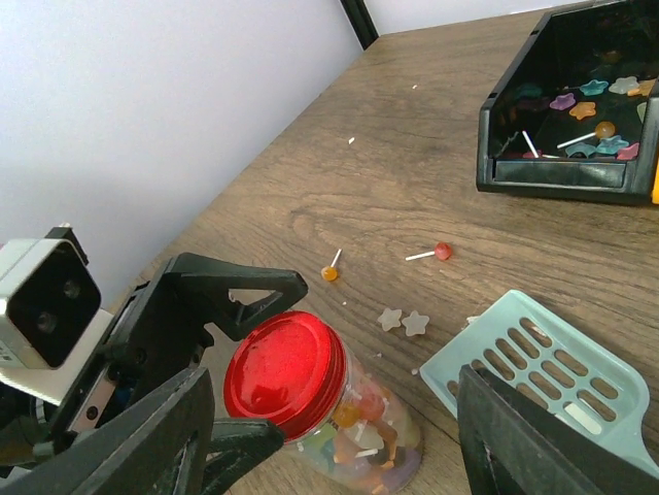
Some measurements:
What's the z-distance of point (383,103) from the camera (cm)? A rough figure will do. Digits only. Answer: 59
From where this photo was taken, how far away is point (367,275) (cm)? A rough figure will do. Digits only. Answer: 38
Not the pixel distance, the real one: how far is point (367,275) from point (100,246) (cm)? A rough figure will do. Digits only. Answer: 47
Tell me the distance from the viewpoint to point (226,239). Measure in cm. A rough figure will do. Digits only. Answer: 56
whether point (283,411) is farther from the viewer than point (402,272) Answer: No.
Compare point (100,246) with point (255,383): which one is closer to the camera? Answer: point (255,383)
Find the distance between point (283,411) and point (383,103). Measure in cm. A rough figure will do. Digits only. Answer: 51
